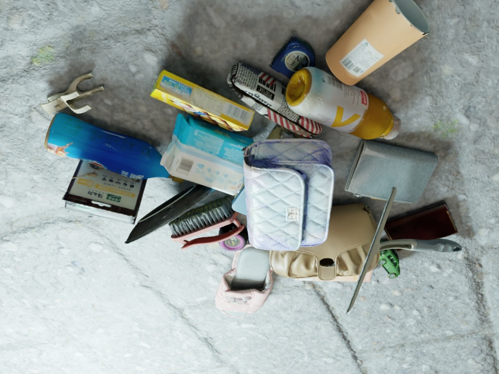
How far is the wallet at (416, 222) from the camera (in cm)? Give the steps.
Endpoints: (386, 236), (451, 214)
Actual span ≈ 12.8 cm
Span in the image = √((451 - 386)² + (236 - 214)²) = 69 px
Focal length ≈ 510 px
Depth = focal length × actual span / span in the image = 510 × 12.8 / 69 = 94.6 cm
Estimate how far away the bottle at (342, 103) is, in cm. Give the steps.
Endpoints: (288, 82), (398, 129)
Actual span ≈ 17.3 cm
Span in the image = √((398 - 288)² + (129 - 82)²) = 120 px
Depth = focal length × actual span / span in the image = 510 × 17.3 / 120 = 73.5 cm
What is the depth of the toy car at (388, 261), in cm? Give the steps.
Endpoints: (389, 249), (389, 278)
Actual span ≈ 5.7 cm
Span in the image = 278 - 249 = 29 px
Depth = focal length × actual span / span in the image = 510 × 5.7 / 29 = 100.2 cm
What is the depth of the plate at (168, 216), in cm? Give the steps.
Endpoints: (125, 242), (211, 188)
Actual span ≈ 16.8 cm
Span in the image = √((211 - 125)² + (242 - 188)²) = 102 px
Depth = focal length × actual span / span in the image = 510 × 16.8 / 102 = 84.0 cm
